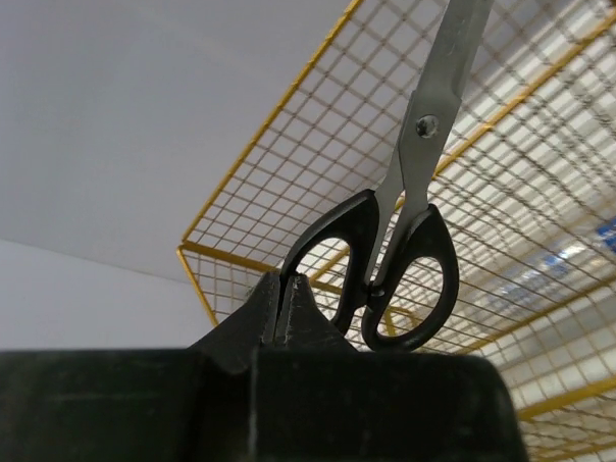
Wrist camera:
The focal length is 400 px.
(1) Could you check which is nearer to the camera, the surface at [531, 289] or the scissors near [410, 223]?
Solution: the scissors near [410, 223]
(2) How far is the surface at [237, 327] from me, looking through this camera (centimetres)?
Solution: approximately 9.2 cm
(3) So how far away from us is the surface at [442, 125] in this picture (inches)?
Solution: approximately 4.7 in
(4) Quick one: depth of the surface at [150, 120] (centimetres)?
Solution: approximately 41.0 cm
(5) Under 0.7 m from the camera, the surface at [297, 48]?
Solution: yes
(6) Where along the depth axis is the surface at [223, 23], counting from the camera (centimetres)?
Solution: approximately 34.4 cm
